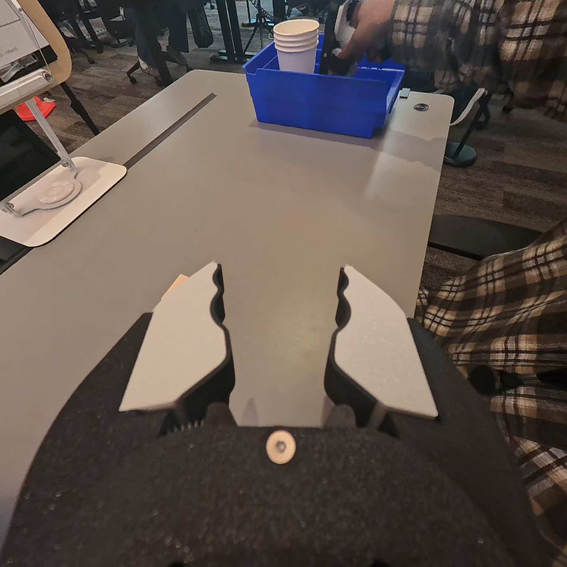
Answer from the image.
> Which is closer to the camera if you compare point (x=49, y=151) and point (x=467, y=126)?
Point (x=49, y=151)
> Estimate how far from the lens point (x=245, y=19) is. Measure in inches. A rough figure will do.
139 in
> Estimate the camera's range to point (x=104, y=49). Measure in inches. A rough figure will do.
131 in
> Say how far point (x=104, y=49) is from point (x=42, y=74). Measure in inches. A rough figure will do.
185 in
> Estimate the distance between the camera and point (x=42, y=74). Measure in inches. A rough figure will do.
14 in
